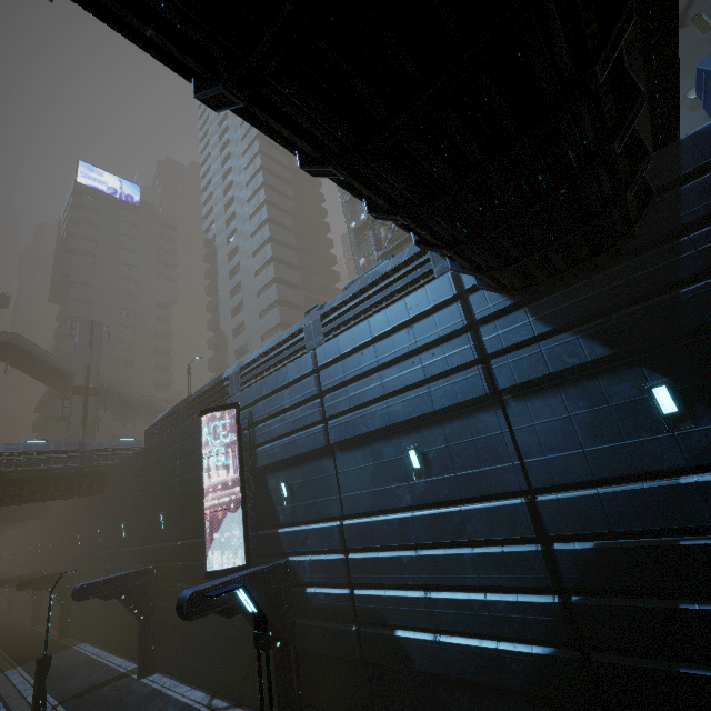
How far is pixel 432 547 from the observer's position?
9305mm

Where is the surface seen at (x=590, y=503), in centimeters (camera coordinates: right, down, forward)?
(463, 293, 701)

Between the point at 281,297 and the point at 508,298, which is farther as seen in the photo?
the point at 281,297

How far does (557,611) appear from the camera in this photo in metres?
7.13

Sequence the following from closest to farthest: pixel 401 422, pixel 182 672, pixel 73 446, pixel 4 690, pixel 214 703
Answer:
pixel 401 422 < pixel 214 703 < pixel 182 672 < pixel 4 690 < pixel 73 446

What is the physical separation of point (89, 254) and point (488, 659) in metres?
72.4

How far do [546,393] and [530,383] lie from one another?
382mm

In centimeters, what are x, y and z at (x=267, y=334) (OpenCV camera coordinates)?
(-1044, -243, 4203)

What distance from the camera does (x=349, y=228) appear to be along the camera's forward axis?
34.4m

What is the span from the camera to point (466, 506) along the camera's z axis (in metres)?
8.72

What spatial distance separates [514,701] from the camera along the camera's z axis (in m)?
7.58

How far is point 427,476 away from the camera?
9695 millimetres

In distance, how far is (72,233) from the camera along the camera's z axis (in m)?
57.6

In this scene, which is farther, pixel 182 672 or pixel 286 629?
pixel 182 672

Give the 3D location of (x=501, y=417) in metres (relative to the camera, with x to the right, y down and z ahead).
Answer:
(3.53, 1.49, 8.59)

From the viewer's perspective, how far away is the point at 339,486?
11914 millimetres

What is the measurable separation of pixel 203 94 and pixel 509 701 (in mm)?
11805

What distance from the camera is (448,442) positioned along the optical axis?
942 centimetres

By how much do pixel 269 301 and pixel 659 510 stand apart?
131 feet

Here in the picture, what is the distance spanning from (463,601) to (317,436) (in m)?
6.43

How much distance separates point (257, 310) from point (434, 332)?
3673cm

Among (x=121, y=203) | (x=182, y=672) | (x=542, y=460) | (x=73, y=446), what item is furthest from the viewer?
(x=121, y=203)

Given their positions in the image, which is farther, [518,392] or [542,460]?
[518,392]
